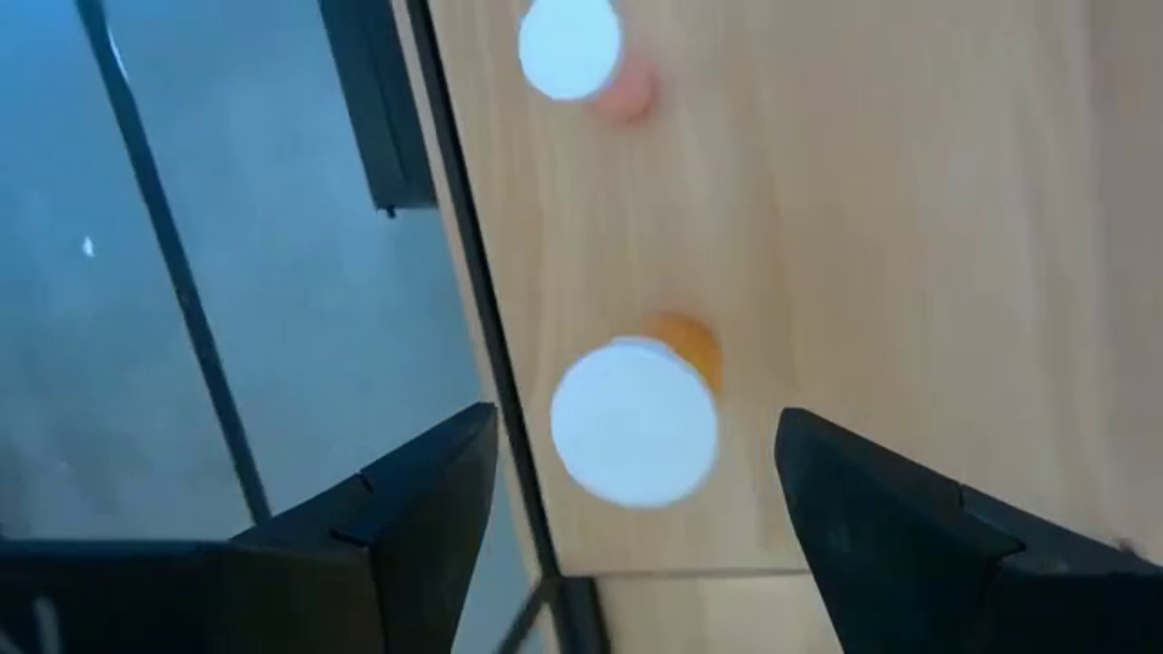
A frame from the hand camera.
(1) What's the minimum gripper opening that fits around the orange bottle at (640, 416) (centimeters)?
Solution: Something like 4 cm.
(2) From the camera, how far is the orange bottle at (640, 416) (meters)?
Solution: About 0.15 m from the camera.
